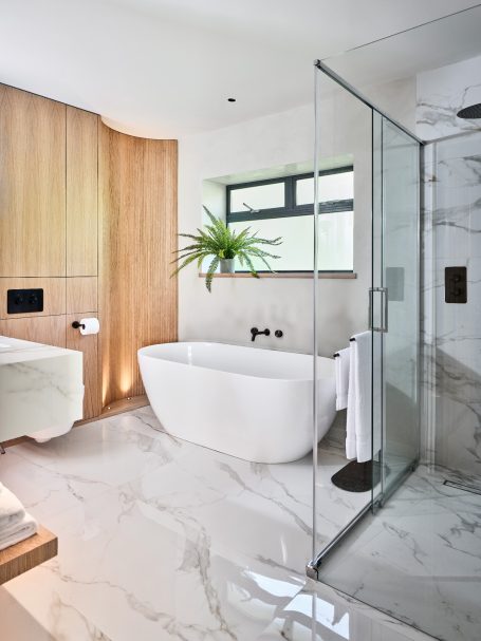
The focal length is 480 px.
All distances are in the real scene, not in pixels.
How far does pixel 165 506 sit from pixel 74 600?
72cm

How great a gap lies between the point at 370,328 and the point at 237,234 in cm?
251

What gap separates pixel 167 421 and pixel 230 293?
1.23 meters

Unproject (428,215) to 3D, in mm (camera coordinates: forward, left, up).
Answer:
(1811, -710, 395)

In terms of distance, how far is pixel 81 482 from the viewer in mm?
2682

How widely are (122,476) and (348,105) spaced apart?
7.34ft

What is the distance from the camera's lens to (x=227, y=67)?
283 cm

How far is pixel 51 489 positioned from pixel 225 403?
108 cm

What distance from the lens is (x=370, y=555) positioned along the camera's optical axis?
1932 mm

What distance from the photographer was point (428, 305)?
73.9 inches

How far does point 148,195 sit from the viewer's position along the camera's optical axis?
4227 mm

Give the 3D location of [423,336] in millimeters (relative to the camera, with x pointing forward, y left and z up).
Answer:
(1939, -739, -64)

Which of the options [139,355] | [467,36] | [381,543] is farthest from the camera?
[139,355]

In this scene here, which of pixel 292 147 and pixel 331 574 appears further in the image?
pixel 292 147

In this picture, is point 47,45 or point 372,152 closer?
point 372,152

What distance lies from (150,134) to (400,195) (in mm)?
2771

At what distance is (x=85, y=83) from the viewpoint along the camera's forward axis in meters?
3.06

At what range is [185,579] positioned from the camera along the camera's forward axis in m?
1.85

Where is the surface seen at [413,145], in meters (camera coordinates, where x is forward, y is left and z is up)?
(1.94, -0.70, 0.71)

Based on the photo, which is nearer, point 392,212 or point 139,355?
point 392,212

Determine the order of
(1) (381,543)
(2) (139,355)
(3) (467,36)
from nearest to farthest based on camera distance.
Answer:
(3) (467,36)
(1) (381,543)
(2) (139,355)

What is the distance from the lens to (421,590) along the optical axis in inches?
68.3

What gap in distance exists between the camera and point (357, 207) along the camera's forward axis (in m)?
1.90
